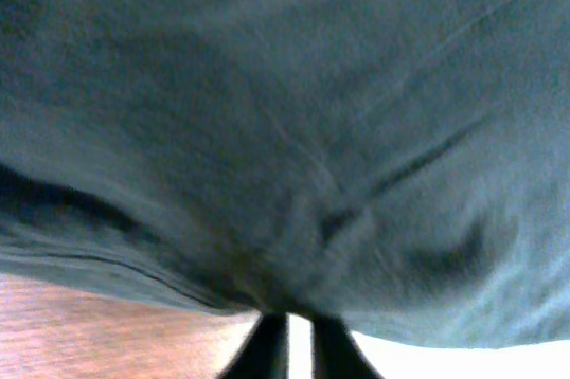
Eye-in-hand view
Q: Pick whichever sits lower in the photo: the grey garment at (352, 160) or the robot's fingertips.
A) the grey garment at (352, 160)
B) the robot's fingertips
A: B
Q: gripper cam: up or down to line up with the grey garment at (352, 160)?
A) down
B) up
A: B
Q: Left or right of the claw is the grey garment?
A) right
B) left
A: A
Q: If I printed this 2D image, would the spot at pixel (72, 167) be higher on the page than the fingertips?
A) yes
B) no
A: A
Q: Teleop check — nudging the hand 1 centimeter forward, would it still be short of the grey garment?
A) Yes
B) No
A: A
